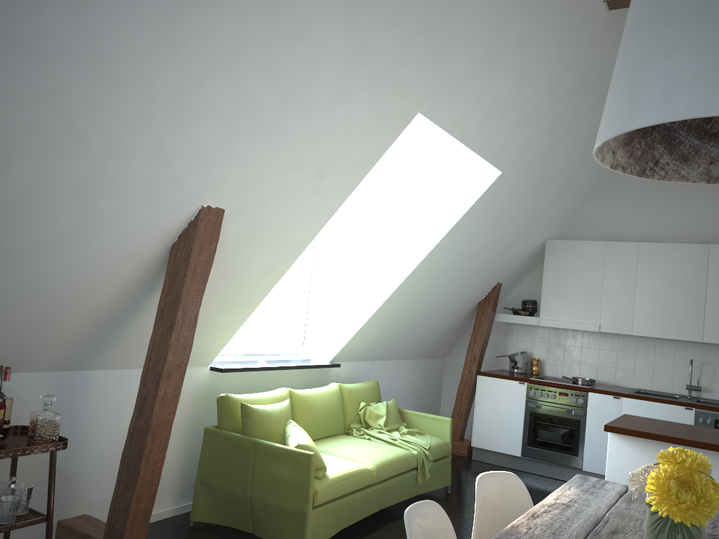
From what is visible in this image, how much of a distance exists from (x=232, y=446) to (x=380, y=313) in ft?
6.31

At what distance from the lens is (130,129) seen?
2.46 m

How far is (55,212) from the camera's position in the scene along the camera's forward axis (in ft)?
8.30

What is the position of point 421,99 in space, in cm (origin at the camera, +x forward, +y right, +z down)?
(347, 35, -95)

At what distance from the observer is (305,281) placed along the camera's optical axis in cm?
2742

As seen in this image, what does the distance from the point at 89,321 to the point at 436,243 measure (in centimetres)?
274

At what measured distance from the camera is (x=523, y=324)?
703 cm

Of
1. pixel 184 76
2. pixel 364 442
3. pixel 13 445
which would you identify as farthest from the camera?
pixel 364 442

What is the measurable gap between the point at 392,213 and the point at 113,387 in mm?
2629

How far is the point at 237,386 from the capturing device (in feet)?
14.6

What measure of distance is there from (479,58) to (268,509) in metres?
2.85

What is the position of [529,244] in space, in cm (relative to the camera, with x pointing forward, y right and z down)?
(634, 173, -25)

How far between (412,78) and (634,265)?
379cm

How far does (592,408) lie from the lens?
5.85 m

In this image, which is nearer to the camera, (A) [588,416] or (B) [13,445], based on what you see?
(B) [13,445]

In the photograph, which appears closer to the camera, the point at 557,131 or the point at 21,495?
the point at 21,495

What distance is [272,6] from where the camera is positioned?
8.03 feet

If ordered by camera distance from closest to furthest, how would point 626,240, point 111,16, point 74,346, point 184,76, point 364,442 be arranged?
1. point 111,16
2. point 184,76
3. point 74,346
4. point 364,442
5. point 626,240

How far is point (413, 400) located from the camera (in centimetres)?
683

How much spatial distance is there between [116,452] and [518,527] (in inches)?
98.3

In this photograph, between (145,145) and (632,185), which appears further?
(632,185)

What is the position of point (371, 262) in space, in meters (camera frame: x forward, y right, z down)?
(5.28, 0.10, -0.06)

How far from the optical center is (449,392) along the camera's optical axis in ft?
24.3
